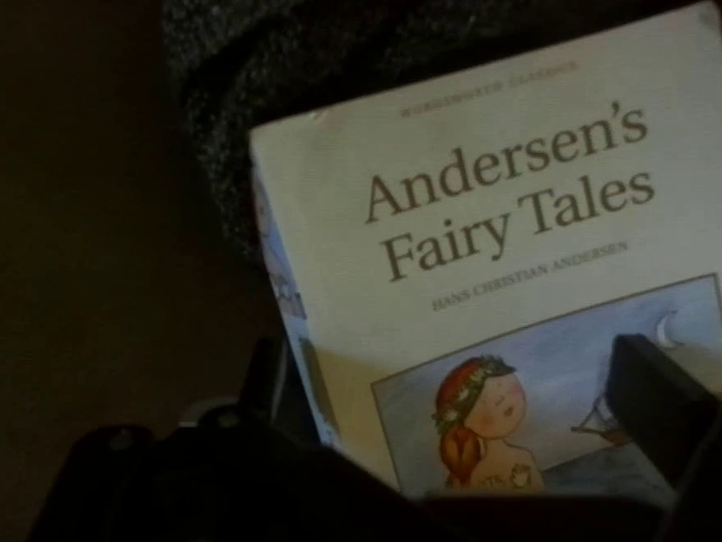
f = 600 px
Prompt: Work out how far the white book at pixel (516, 185) is from the spot at (554, 348).
a: 0.048 m
b: 0.230 m
c: 0.505 m
d: 0.105 m
Response: a

Prompt: How much is the distance from the spot at (354, 137) to the spot at (629, 325)?
a: 0.011 m
b: 0.046 m
c: 0.022 m
d: 0.095 m
Response: d

Prompt: Estimate the distance from the camera to the white book at pixel (516, 185).
a: 0.088 m
b: 0.165 m
c: 0.025 m
d: 0.047 m
Response: b

Prompt: how far away is the spot at (354, 137) from the camera in this shot
a: 0.154 m
b: 0.254 m
Response: a

Prompt: What's the distance from my viewpoint to the spot at (207, 387)?
a: 0.604 m
b: 0.171 m
c: 0.322 m
Response: b

Prompt: In this picture, how far from the camera is the spot at (430, 267)?
a: 0.163 m
b: 0.034 m
c: 0.075 m
Response: a

Prompt: If I'm looking through this camera, how far away is the spot at (629, 325)?
a: 0.176 m
b: 0.436 m
c: 0.112 m
d: 0.277 m
Response: a

